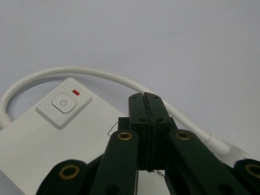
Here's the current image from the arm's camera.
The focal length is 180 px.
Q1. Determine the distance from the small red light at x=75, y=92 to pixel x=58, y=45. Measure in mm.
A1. About 97 mm

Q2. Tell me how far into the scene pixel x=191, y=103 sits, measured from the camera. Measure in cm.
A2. About 19.6 cm

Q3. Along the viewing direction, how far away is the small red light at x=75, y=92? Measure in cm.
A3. About 14.9 cm

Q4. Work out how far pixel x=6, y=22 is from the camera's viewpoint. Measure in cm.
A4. About 22.2 cm

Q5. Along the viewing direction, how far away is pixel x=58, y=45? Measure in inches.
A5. About 8.4 in

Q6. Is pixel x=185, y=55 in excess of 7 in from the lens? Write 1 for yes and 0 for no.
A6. 1

